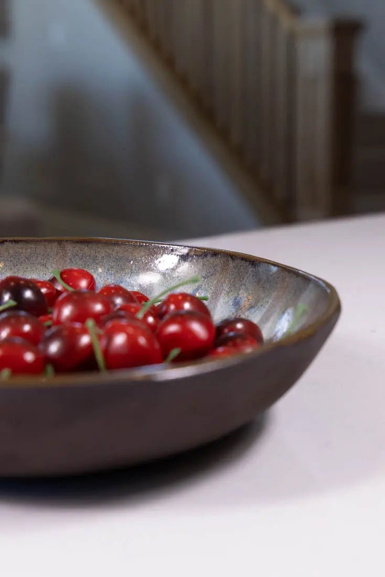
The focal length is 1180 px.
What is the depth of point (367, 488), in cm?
44.0
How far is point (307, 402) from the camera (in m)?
0.517
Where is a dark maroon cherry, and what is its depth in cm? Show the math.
Position in the image: (68, 348)
Edge pixels: (44, 337), (95, 361)
Size in pixels = √((95 - 44)² + (361 - 337)²) = 56 px
True size ≈ 2.1 cm
Distance from the camera = focal length · true size / size in pixels = 1180 · 2.1 / 56 = 44.2 cm
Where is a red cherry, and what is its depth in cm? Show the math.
Position in the image: (129, 345)
Edge pixels: (100, 339), (161, 352)
Size in pixels = √((161 - 100)² + (352 - 339)²) = 62 px
True size ≈ 2.3 cm
Distance from the camera = focal length · true size / size in pixels = 1180 · 2.3 / 62 = 43.8 cm
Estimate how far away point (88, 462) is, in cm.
41.6
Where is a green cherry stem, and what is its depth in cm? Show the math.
Position in the image: (165, 292)
Edge pixels: (136, 314), (197, 275)
Size in pixels = √((197 - 136)² + (314 - 275)²) = 72 px
True size ≈ 3.1 cm
Distance from the camera = focal length · true size / size in pixels = 1180 · 3.1 / 72 = 50.8 cm
